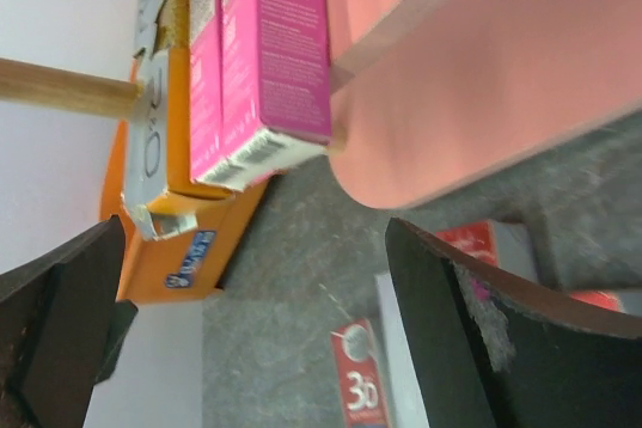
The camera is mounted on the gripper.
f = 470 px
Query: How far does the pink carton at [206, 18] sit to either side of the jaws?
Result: Left by 2.4cm.
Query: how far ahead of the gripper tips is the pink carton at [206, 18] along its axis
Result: Approx. 12.5cm.
